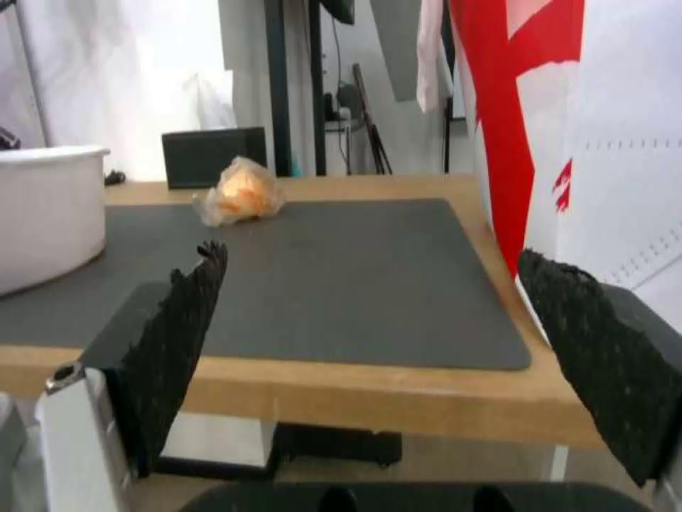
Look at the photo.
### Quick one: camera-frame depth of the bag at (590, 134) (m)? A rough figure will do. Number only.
0.20

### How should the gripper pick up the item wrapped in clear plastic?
Close the fingers gently around its middle so that neither the wrapping nor what's inside gets crushed.

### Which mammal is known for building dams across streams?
The beaver.

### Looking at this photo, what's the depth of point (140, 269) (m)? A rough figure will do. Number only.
0.39

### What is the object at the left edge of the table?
A white round tub or bowl.

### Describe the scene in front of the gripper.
A wooden table with a dark grey mat on it stands in front of the gripper's two black, rough-surfaced fingers. On the table are a white round container, a dark box and something orange in clear plastic, with a large red and white item on the right. Behind it are pale walls, dark upright posts and some assorted equipment.

